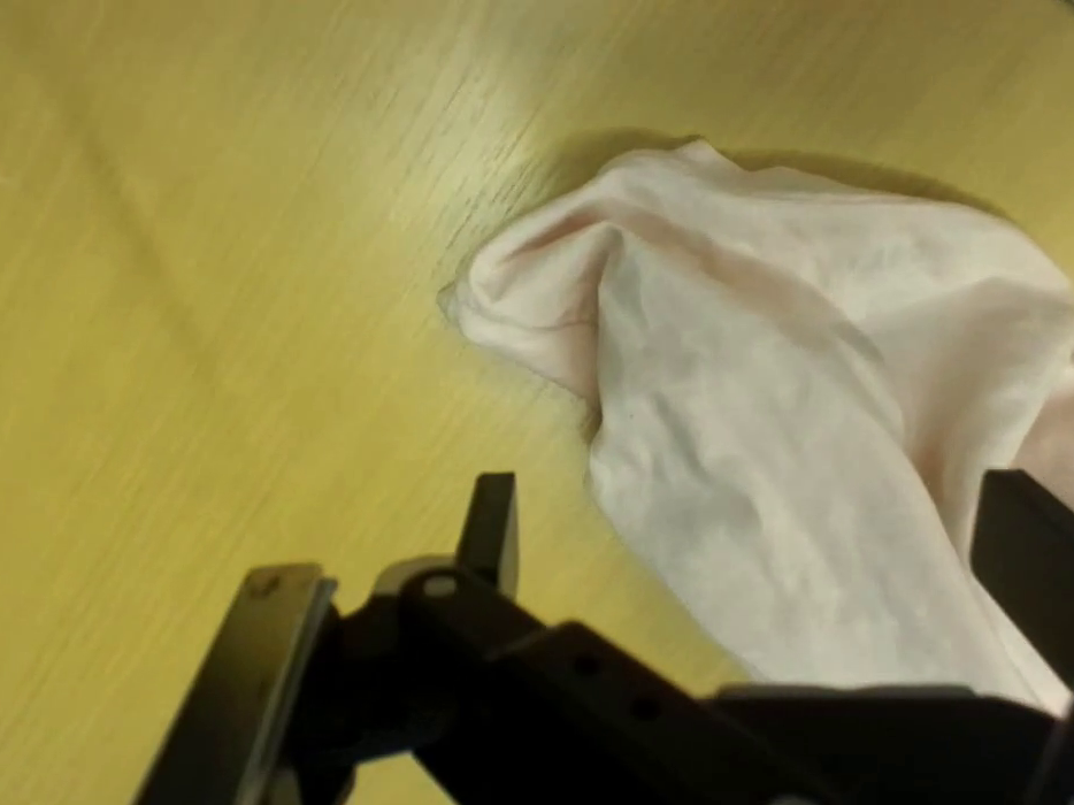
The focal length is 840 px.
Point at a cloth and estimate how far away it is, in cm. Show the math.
Position in the image: (834, 349)
Edges: (676, 593), (1005, 223)
Size in pixels = sqrt((1005 - 676)^2 + (593 - 223)^2) = 495 px
Physical size ≈ 17.5 cm
Distance from the camera = focal length * physical size / size in pixels = 840 * 17.5 / 495 = 29.7 cm
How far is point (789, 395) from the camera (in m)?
0.27
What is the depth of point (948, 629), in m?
0.28
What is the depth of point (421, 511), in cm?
35.4
